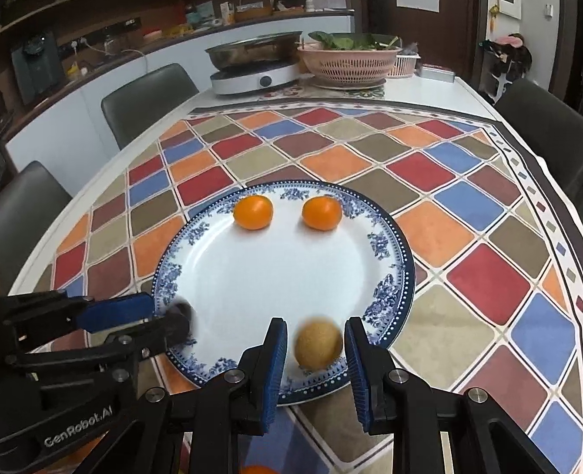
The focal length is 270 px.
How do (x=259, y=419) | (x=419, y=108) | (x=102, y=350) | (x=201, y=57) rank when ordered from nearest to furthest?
(x=259, y=419)
(x=102, y=350)
(x=419, y=108)
(x=201, y=57)

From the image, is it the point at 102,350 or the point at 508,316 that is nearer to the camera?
the point at 102,350

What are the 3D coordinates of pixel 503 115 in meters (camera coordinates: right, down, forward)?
(0.513, -0.316, 0.461)

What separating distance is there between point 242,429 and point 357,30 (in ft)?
6.531

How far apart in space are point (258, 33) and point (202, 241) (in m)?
1.785

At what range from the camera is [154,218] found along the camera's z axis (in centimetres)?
30.0

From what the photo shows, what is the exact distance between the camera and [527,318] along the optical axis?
0.148 meters

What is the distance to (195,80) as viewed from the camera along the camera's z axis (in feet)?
4.292

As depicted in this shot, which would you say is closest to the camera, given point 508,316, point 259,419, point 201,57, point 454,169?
point 259,419

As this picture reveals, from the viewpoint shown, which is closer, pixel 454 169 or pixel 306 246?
pixel 306 246

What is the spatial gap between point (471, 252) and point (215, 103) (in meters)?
0.652

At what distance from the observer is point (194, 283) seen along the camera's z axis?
0.216 metres

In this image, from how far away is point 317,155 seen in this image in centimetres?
34.2

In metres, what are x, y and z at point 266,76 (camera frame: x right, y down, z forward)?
(-0.066, -0.376, 0.550)

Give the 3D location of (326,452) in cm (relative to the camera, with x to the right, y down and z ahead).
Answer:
(1.7, 12.6, 12.0)

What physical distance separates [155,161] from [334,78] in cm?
40.8

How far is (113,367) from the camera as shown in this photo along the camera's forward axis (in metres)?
0.083

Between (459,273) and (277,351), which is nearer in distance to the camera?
(277,351)

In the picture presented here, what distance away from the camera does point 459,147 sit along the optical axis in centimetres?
33.3

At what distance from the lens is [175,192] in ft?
1.089

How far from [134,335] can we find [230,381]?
0.067 m

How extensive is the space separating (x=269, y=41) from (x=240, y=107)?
6.81 inches

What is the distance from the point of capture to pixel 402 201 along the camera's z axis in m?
0.259
